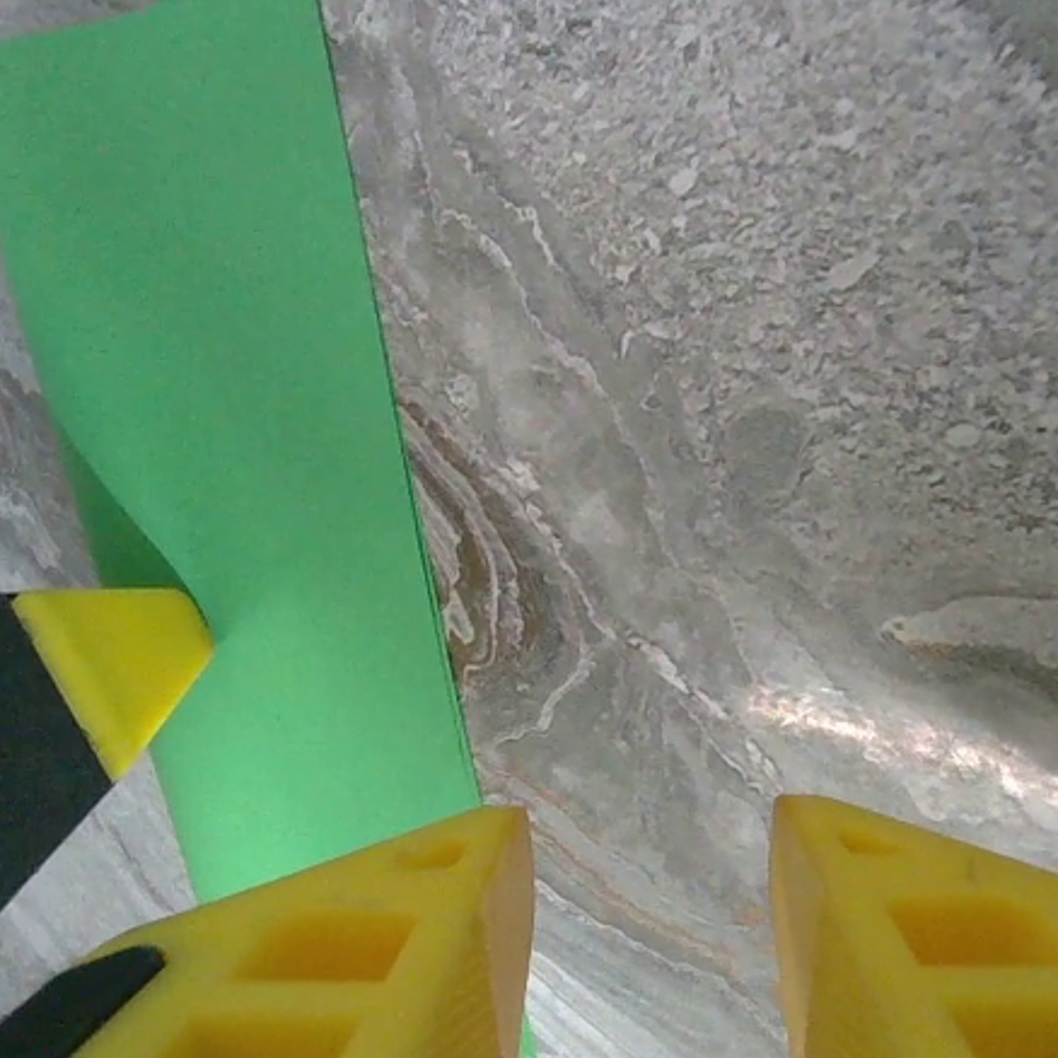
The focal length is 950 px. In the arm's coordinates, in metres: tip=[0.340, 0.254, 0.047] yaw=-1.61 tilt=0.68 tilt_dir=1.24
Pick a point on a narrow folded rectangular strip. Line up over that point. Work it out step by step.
Narrow folded rectangular strip: pixel (206, 392)
Spot straight below the gripper: (803, 723)
Error right in the picture ≈ -0.122 m
Error up in the picture ≈ 0.032 m
Picture right, in the arm's axes = (cos(yaw), sin(yaw)) = (cos(-1.61), sin(-1.61)) = (-0.039, -0.999)
Picture up, in the arm's axes = (-sin(yaw), cos(yaw)) = (0.999, -0.039)
Move = error right × picture right + error up × picture up = -0.122 × (-0.039, -0.999) + 0.032 × (0.999, -0.039) = (0.037, 0.121) m
Goal = tip + move = (0.340, 0.254) + (0.037, 0.121) = (0.377, 0.375) m
Length of the move = √(0.037² + 0.121²) = 0.127 m
Lined up already (within 0.02 m)? 0.127 ≥ 0.02, so no
